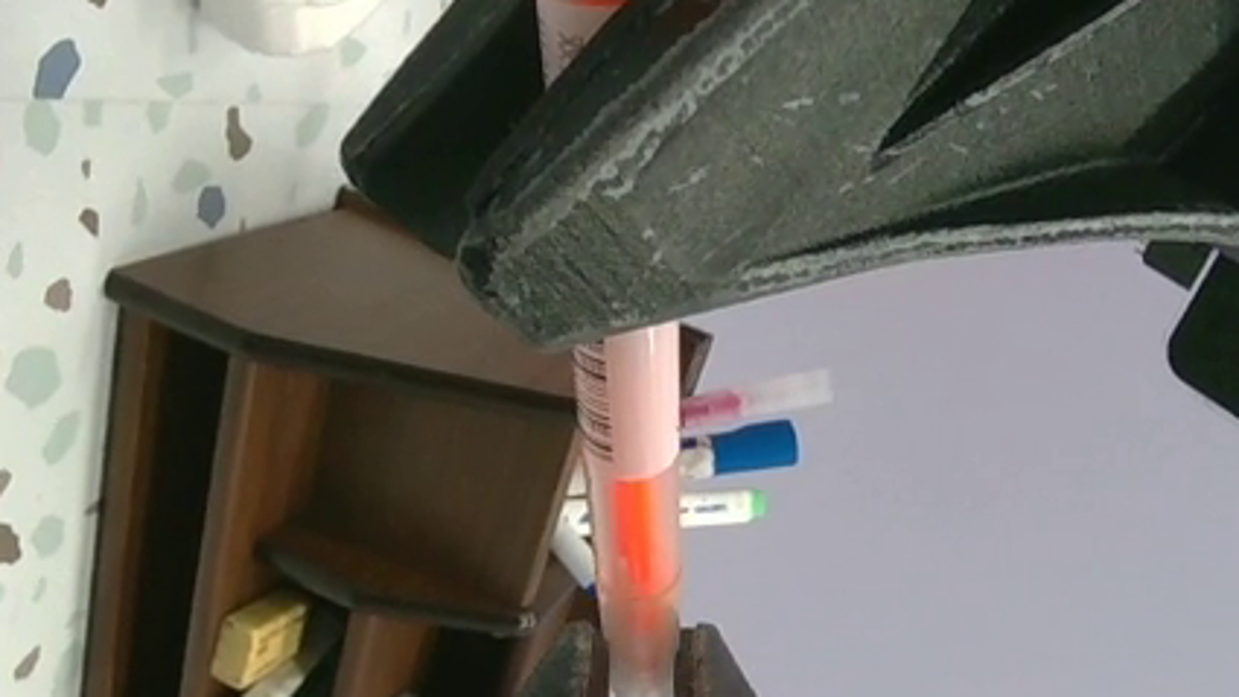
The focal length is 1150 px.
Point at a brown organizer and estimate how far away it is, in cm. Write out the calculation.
Location: (330, 430)
Edge pixels: (103, 502), (545, 542)
Span in pixels = √((545 − 103)² + (542 − 502)²) = 444 px
Real span ≈ 13.4 cm
Depth = focal length × real span / span in pixels = 1150 × 13.4 / 444 = 34.7 cm
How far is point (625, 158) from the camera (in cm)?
7.7
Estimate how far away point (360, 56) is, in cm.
38.8
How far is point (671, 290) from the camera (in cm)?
8.9
